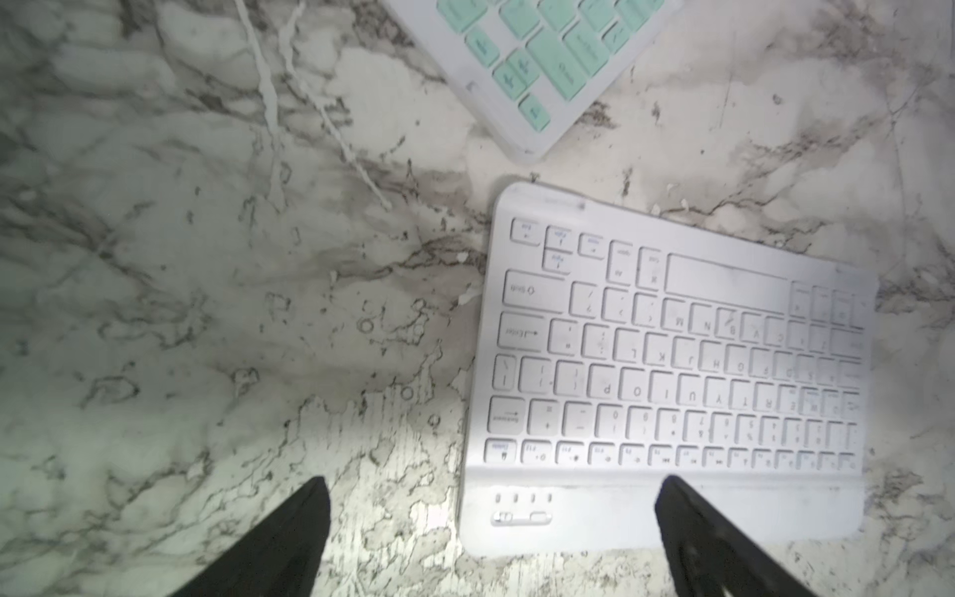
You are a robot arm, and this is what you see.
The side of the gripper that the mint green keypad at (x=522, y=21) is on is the right.
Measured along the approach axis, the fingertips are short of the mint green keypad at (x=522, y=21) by 0.123 meters.
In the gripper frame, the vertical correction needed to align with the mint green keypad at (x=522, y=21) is 0.126 meters up.
